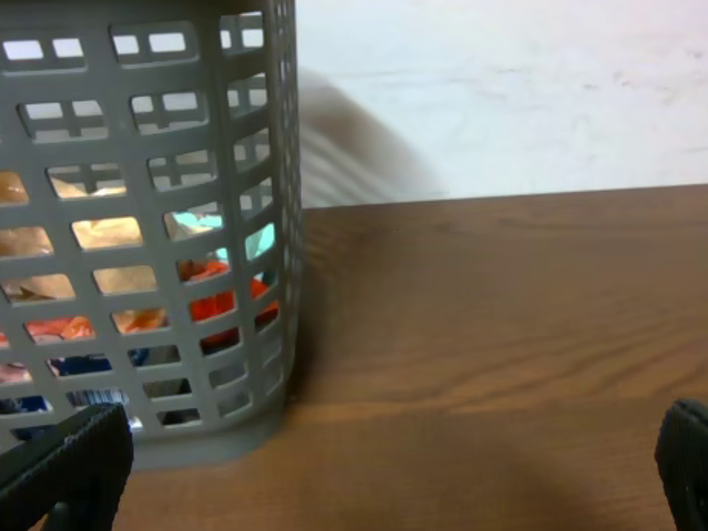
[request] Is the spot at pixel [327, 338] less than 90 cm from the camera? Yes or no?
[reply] Yes
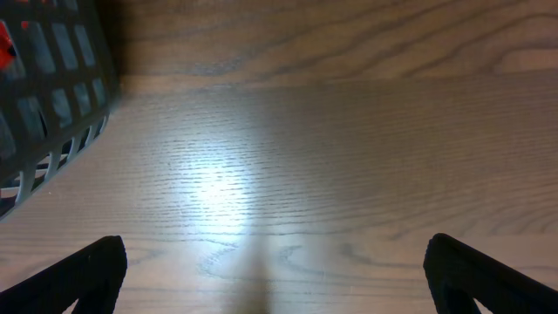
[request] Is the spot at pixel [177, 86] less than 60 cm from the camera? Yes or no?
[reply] Yes
